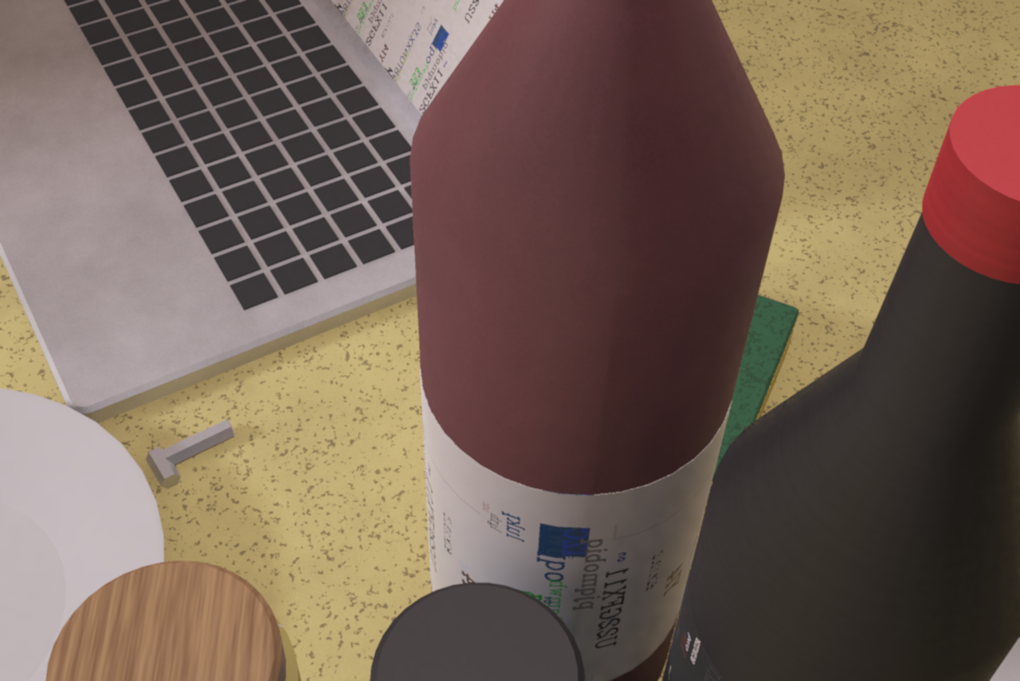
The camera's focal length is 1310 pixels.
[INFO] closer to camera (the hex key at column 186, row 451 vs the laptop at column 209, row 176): The hex key.
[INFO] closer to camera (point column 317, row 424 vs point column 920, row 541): Point column 920, row 541.
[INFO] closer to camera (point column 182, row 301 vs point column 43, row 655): Point column 43, row 655.
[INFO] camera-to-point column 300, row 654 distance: 48 cm.
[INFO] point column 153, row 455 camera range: 52 cm.
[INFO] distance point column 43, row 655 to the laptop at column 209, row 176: 24 cm.
